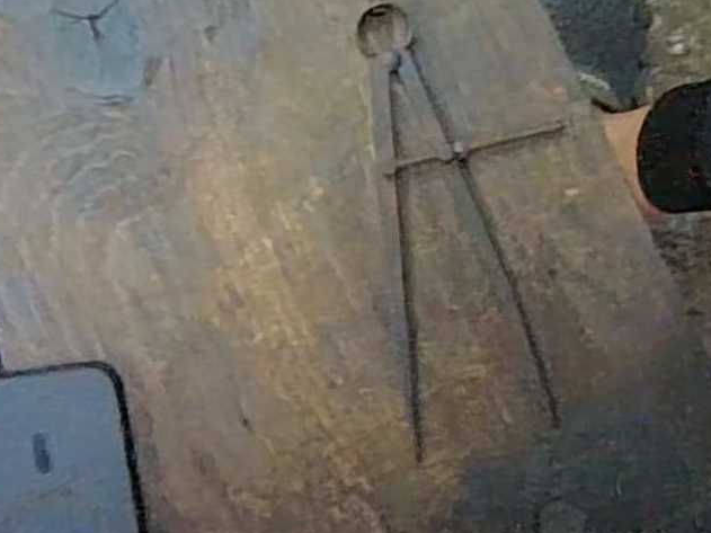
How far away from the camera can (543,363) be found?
440 millimetres

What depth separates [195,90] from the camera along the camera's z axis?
1.401ft

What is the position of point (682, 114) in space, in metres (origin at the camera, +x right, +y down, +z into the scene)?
(0.189, -0.088, 0.512)

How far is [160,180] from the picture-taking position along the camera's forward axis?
1.418 ft

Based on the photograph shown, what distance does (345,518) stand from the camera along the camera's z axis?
45.0cm

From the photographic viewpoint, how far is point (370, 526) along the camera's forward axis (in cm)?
44.9

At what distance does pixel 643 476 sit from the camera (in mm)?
445

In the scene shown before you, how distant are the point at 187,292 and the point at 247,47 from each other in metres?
0.123

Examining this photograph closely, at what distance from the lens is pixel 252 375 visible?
1.453 ft

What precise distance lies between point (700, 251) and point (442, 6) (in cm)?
41.0

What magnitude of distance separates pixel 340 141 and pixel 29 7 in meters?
0.164

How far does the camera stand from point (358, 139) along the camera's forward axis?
0.428 m

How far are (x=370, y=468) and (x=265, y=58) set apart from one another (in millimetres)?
207

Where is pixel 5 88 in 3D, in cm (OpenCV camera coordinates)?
(-17.1, -8.7, 43.1)

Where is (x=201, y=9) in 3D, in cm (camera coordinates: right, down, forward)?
(-7.4, -12.3, 42.2)

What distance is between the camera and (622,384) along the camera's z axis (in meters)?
0.441

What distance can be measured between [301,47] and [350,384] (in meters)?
0.166

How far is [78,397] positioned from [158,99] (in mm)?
151
